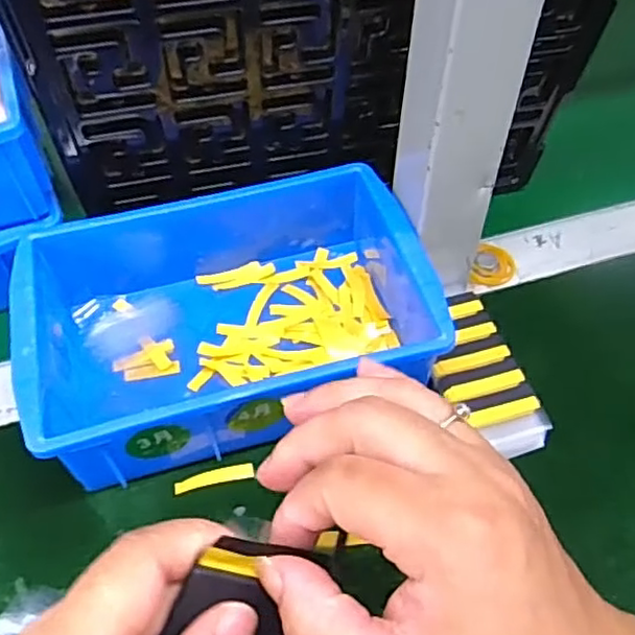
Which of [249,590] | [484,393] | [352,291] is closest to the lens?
[249,590]

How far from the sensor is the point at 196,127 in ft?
1.18

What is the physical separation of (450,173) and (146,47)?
154mm

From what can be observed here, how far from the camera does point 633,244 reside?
0.43 meters

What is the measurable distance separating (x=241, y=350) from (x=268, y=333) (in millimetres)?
18

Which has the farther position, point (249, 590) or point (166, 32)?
point (166, 32)

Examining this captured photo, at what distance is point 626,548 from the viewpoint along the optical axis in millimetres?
317

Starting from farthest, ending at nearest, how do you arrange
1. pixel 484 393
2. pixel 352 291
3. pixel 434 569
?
pixel 352 291 → pixel 484 393 → pixel 434 569

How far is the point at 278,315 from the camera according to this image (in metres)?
0.39

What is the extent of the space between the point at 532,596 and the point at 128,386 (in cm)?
25.0

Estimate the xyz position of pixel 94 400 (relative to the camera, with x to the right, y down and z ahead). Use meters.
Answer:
(-0.118, 0.044, 0.362)

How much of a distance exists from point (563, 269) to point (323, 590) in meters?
0.30

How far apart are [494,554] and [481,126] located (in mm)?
203

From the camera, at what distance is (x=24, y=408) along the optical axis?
0.29 m

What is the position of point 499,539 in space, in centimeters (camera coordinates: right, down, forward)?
(4.8, 5.9, 17.9)

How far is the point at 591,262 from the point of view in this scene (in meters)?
0.42

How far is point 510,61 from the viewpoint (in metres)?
0.29

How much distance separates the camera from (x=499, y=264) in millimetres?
422

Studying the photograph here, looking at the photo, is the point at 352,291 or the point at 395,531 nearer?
the point at 395,531

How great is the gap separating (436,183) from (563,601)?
0.20 m

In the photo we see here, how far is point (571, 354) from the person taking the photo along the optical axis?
0.39 m

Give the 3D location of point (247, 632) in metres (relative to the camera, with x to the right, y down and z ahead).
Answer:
(-0.021, 0.094, 0.204)

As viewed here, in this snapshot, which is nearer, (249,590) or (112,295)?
(249,590)
